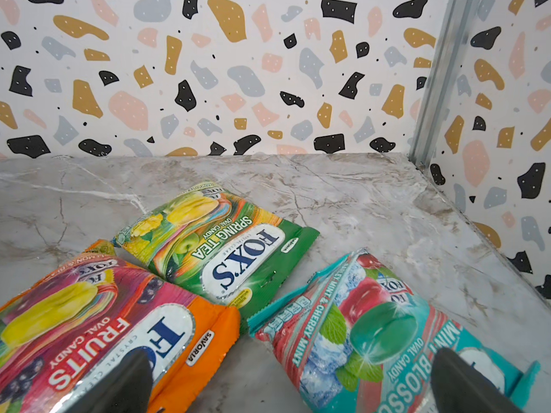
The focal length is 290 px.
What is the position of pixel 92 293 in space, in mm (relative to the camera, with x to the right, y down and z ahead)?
(-128, 57, 213)

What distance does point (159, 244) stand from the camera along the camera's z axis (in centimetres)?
26.3

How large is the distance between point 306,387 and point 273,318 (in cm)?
4.6

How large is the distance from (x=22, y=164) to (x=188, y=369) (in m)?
0.430

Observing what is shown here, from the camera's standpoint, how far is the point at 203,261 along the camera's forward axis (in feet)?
0.821

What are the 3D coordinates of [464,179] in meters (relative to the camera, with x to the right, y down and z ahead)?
(0.287, -0.039, 0.418)

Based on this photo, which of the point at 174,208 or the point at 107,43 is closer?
the point at 174,208

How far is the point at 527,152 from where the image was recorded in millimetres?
315

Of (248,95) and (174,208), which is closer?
(174,208)

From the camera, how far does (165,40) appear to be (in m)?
0.418

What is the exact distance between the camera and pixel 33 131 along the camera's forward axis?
0.475 metres

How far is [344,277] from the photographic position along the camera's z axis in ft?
0.738

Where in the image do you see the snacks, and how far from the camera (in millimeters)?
(74, 336), 188 millimeters

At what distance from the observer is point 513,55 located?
0.330 metres

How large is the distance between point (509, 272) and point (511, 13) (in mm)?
293

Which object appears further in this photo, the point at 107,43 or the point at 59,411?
the point at 107,43

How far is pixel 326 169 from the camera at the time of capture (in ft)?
1.433

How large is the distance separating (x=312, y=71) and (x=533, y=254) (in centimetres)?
36.8
